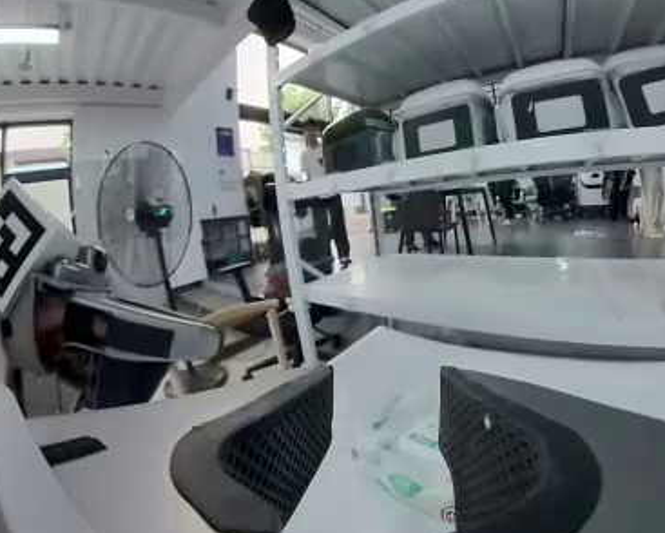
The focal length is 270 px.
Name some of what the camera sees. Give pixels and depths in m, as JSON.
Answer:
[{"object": "pack", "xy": [406, 465], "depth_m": 0.242}]

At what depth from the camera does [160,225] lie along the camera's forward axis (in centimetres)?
144.0

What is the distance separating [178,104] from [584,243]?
5.58 meters

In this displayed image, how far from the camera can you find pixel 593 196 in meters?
3.33

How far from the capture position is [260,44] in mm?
4152

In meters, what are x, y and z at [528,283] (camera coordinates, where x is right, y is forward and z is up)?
(0.590, 0.705, -0.064)

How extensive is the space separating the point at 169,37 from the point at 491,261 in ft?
11.69

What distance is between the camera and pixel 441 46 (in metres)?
0.69

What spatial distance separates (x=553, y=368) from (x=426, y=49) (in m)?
0.98

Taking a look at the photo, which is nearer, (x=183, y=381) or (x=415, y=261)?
(x=415, y=261)

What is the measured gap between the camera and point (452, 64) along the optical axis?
2.644ft

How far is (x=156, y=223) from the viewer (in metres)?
1.43

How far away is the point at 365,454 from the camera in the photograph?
0.907 feet

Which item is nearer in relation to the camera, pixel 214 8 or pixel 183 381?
pixel 183 381

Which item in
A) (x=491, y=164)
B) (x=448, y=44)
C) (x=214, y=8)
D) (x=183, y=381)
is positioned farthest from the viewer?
(x=214, y=8)

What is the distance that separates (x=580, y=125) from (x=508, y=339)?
0.55 metres

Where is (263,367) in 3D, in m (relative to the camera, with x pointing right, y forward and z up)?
(-0.437, 1.687, -0.628)

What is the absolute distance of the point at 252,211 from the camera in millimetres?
4349
